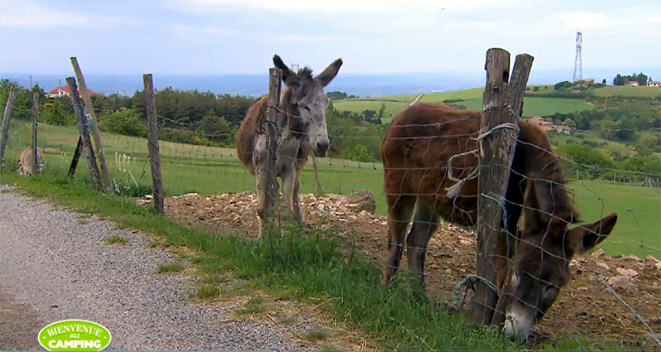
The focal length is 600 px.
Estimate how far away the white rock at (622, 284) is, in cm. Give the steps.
Opposite edges: (607, 281), (637, 286)
Actual size ≈ 36.5 cm
Apparent size = sqrt((637 - 607)^2 + (286 - 281)^2) = 30 px
Distance = focal length * actual size / apparent size = 600 * 36.5 / 30 = 730.0 cm
